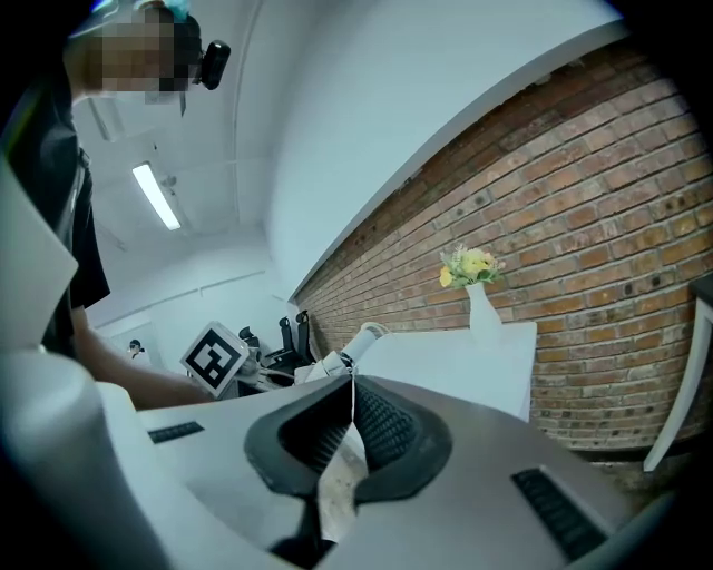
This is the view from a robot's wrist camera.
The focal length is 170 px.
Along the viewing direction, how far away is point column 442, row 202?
about 564 millimeters

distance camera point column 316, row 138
about 844 millimeters

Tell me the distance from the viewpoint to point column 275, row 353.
about 2421 millimeters

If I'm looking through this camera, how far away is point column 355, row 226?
about 935 millimeters

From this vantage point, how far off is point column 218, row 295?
about 2354 millimeters

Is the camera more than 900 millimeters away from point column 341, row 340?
yes

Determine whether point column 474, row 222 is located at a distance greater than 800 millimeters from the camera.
no

